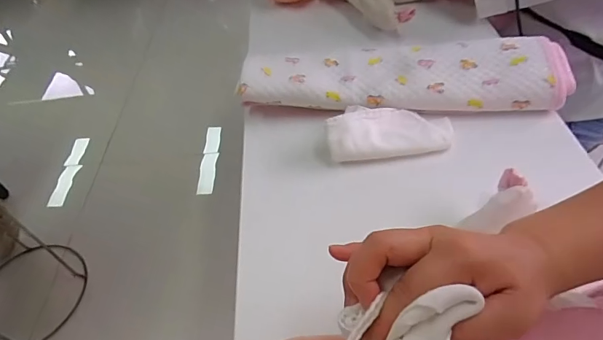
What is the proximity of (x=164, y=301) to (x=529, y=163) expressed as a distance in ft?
3.94

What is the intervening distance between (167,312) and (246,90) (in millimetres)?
1035

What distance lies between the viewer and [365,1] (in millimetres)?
621

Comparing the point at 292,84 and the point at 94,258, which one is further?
the point at 94,258

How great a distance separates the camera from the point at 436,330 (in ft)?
0.66

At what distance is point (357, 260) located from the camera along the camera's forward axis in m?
0.22

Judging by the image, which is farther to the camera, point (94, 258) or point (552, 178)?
point (94, 258)

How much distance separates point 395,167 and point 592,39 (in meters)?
0.49

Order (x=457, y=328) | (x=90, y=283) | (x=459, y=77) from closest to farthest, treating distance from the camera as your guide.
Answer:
(x=457, y=328), (x=459, y=77), (x=90, y=283)

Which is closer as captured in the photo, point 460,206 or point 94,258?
point 460,206

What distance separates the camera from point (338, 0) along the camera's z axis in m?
0.74

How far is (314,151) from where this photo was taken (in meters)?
0.50

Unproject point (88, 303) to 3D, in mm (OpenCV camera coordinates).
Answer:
(-647, 403, 1226)

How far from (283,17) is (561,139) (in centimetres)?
48.4

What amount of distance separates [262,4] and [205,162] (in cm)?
94.7

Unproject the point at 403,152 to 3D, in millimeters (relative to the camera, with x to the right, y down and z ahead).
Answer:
(120, -21, 479)

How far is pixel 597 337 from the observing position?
0.880 feet

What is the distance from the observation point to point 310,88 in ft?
1.69

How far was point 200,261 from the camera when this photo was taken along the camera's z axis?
4.682ft

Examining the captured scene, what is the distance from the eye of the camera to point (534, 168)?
1.479 feet

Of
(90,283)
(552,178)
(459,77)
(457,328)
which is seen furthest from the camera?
(90,283)

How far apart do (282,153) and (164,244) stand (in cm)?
106.6

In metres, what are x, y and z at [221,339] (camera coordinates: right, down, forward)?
(-0.260, 0.546, 1.314)
